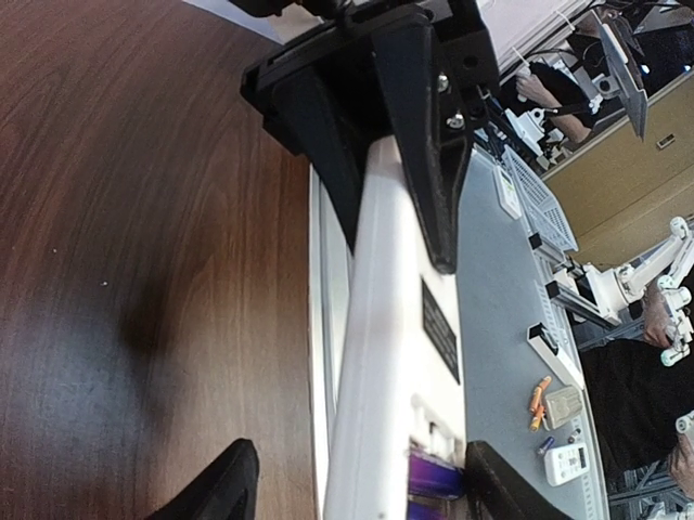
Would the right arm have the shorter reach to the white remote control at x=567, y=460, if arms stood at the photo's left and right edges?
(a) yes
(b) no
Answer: (a)
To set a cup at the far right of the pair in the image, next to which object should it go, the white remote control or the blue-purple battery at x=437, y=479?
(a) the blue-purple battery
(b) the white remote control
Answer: (b)
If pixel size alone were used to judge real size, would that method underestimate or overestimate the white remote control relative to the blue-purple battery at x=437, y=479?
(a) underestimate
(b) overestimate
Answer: (a)
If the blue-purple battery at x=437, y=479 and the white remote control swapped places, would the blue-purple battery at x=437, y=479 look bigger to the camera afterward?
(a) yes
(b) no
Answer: (b)
